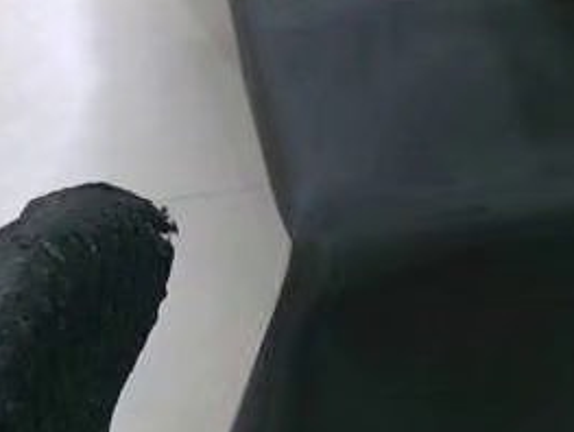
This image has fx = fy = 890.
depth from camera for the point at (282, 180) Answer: ~0.20 m
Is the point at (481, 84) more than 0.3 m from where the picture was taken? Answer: no
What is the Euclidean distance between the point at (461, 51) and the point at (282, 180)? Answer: ~0.05 m
